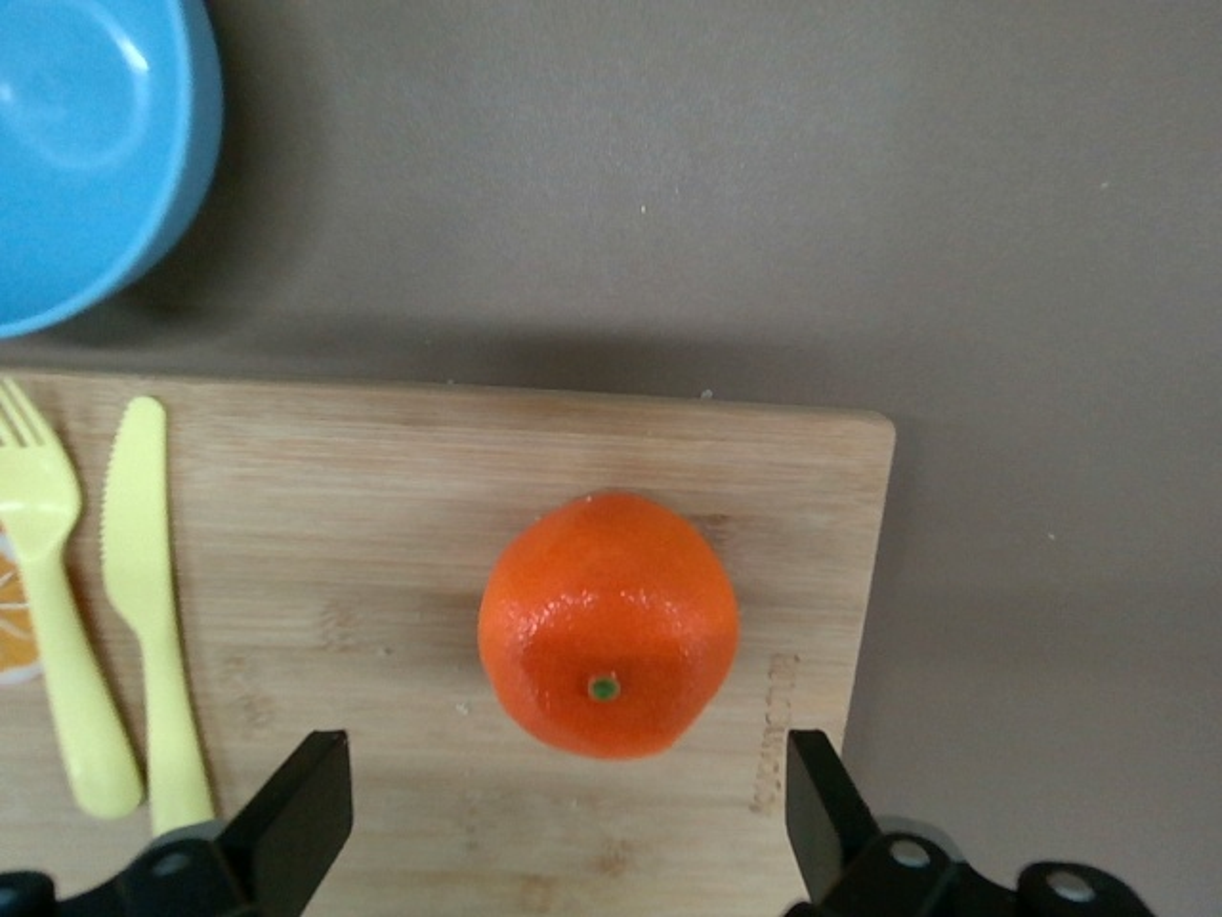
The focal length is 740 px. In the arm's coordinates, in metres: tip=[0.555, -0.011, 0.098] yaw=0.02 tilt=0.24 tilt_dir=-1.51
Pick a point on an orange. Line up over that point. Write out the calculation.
Orange: at (608, 623)
Spot straight below the gripper: (575, 672)
Error right in the image ≈ 0.009 m
Error up in the image ≈ 0.012 m
Image right, in the arm's axes = (cos(yaw), sin(yaw)) = (cos(0.02), sin(0.02)) = (1.000, 0.020)
Image up, in the arm's axes = (-sin(yaw), cos(yaw)) = (-0.020, 1.000)
Move = error right × image right + error up × image up = 0.009 × (1.000, 0.020) + 0.012 × (-0.020, 1.000) = (0.009, 0.012) m
Goal = tip + move = (0.555, -0.011) + (0.009, 0.012) = (0.564, 0.001) m
Length of the move = √(0.009² + 0.012²) = 0.015 m
Lined up to begin with (within 0.02 m)? 0.015 < 0.02, so yes
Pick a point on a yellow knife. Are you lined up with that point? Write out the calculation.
Yellow knife: at (151, 595)
Spot straight below the gripper: (575, 672)
Error right in the image ≈ -0.140 m
Error up in the image ≈ -0.001 m
Image right, in the arm's axes = (cos(yaw), sin(yaw)) = (cos(0.02), sin(0.02)) = (1.000, 0.020)
Image up, in the arm's axes = (-sin(yaw), cos(yaw)) = (-0.020, 1.000)
Move = error right × image right + error up × image up = -0.140 × (1.000, 0.020) + (-0.001) × (-0.020, 1.000) = (-0.140, -0.004) m
Goal = tip + move = (0.555, -0.011) + (-0.140, -0.004) = (0.415, -0.015) m
Length of the move = √((-0.140)² + (-0.004)²) = 0.140 m
Lined up (within 0.02 m)? 0.140 ≥ 0.02, so no
